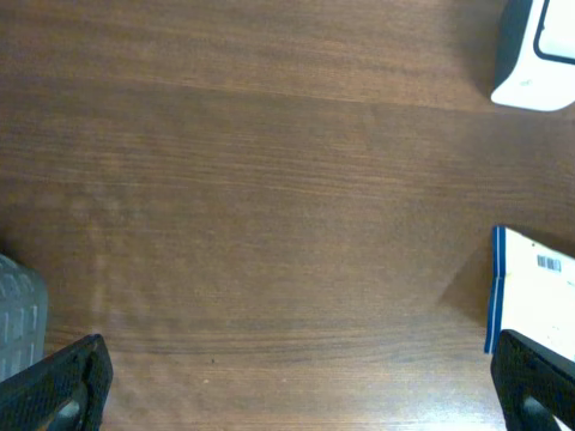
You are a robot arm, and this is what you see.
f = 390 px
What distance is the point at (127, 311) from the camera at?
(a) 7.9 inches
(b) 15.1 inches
b
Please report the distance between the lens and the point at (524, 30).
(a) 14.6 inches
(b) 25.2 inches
a
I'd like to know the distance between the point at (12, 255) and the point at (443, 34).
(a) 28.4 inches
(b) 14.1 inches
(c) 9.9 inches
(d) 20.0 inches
d
